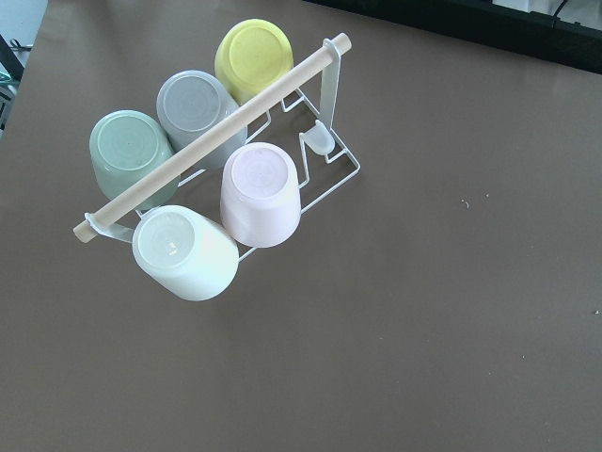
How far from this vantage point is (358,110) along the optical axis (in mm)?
507

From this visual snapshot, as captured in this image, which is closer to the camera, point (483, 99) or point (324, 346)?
point (324, 346)

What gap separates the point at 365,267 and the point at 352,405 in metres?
0.147

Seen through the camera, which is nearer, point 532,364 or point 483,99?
point 532,364

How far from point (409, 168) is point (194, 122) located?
0.261 metres

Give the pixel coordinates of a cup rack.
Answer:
[217, 179]

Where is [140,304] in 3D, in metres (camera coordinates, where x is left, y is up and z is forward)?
(0.175, -0.083, 0.478)

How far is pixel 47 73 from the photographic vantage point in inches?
19.87

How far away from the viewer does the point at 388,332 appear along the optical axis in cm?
47.6

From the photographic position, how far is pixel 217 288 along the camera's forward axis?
1.256ft

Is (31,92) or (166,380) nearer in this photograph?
(166,380)

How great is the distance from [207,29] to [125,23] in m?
0.097

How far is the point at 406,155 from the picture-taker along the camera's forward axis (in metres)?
0.500

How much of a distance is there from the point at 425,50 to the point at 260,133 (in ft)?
0.720

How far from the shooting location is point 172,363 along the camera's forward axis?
1.542ft

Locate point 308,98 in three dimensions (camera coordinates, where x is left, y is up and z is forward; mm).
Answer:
(-8, 151, 508)

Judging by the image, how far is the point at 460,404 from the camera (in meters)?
0.467

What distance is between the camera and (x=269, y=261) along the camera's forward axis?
0.485 m
